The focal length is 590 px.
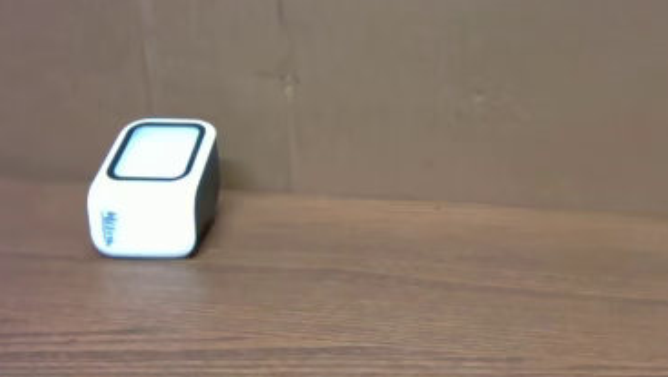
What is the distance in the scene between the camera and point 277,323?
1.431ft

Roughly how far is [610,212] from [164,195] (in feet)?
1.439

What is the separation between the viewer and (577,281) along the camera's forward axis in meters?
0.470

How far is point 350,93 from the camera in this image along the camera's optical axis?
1.990 ft

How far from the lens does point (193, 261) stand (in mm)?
525

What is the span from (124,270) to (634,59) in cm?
49.3

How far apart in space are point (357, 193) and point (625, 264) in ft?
0.935

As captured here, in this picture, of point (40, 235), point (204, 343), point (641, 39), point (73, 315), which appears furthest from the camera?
point (40, 235)

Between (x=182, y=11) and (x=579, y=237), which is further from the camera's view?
(x=182, y=11)

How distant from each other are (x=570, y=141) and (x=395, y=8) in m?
0.216

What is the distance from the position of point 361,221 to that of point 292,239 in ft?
0.247

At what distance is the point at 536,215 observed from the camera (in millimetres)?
589

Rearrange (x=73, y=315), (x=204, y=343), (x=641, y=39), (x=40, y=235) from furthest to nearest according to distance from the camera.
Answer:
1. (x=40, y=235)
2. (x=641, y=39)
3. (x=73, y=315)
4. (x=204, y=343)

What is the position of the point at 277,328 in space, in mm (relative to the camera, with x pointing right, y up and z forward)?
(-39, -101, 429)

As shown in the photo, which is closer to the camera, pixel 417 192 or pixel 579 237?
pixel 579 237

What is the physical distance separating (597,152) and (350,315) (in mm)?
316

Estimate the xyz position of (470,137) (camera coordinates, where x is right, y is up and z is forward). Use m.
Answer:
(0.141, 0.052, 0.596)

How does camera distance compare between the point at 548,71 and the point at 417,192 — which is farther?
the point at 417,192

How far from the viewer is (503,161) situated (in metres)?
0.598

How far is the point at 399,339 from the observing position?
0.410m

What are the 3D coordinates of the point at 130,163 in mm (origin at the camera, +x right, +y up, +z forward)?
(-175, 21, 544)

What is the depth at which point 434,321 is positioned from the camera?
429 mm

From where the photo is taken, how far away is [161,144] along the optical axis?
1.836 feet
